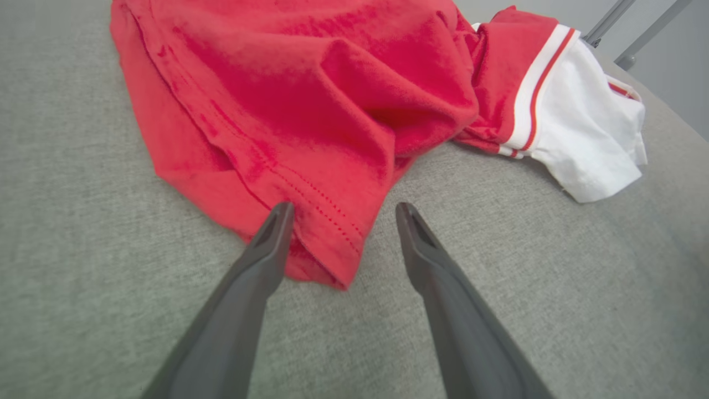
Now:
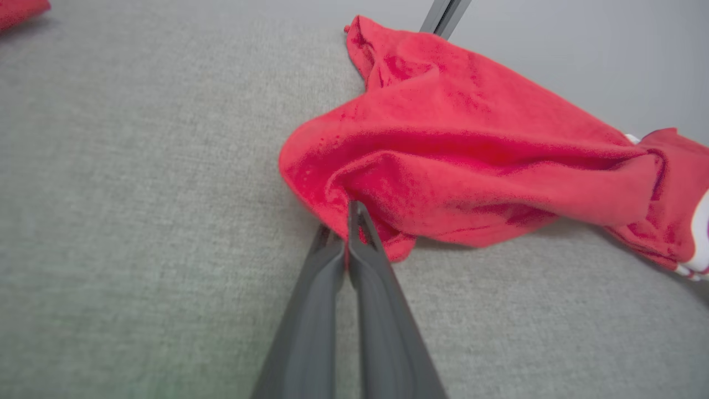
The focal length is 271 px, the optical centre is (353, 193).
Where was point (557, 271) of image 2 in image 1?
hidden
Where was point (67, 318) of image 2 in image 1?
out of view
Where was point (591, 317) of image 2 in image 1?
[393, 247]
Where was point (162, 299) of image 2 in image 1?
out of view
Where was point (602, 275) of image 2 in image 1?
[415, 194]
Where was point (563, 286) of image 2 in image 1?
hidden
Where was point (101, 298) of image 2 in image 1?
out of view
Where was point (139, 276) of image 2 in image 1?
out of view
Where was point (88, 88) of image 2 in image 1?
out of view
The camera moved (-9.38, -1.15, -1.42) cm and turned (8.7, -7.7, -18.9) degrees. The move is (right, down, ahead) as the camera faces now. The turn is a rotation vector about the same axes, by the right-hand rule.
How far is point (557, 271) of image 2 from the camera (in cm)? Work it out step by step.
Match in image 1: hidden, so can't triangulate
Depth by eye ≈ 13.5 cm
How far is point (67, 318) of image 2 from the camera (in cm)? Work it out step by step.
Match in image 1: out of view, so can't triangulate
Depth by eye ≈ 7.2 cm
